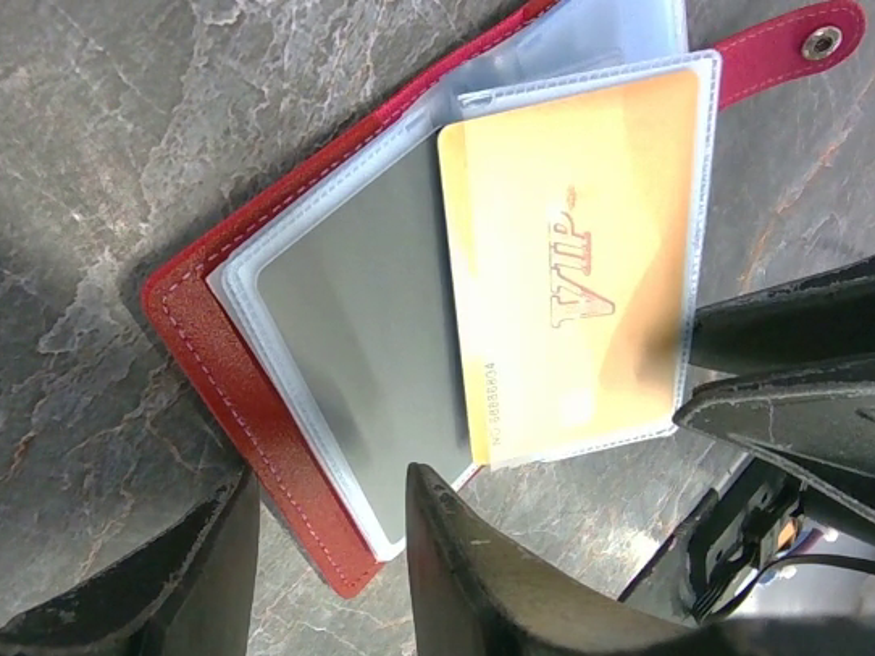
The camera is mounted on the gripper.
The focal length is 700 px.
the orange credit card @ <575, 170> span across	5.7 centimeters
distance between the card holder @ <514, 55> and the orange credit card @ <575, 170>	3.0 centimeters
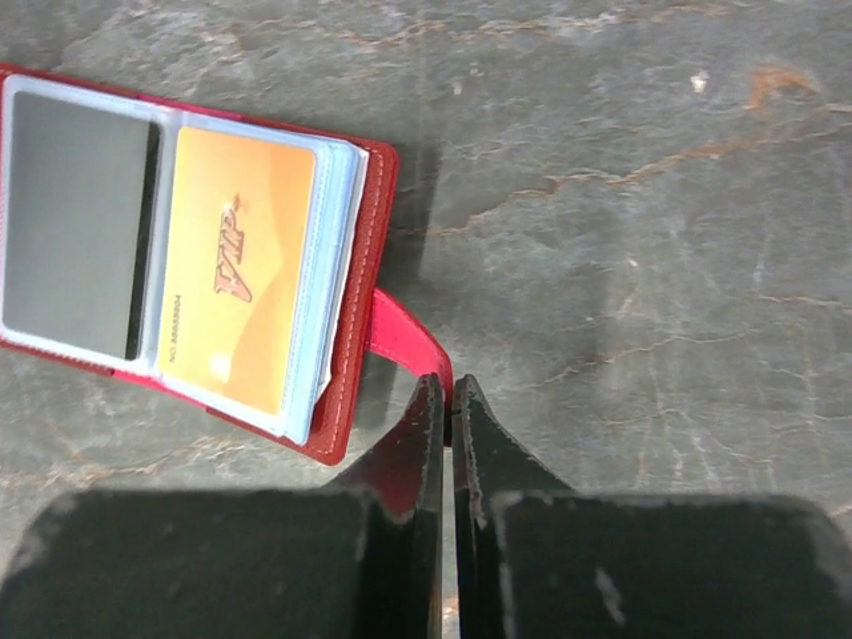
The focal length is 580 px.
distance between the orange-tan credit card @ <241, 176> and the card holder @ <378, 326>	6.3 centimeters
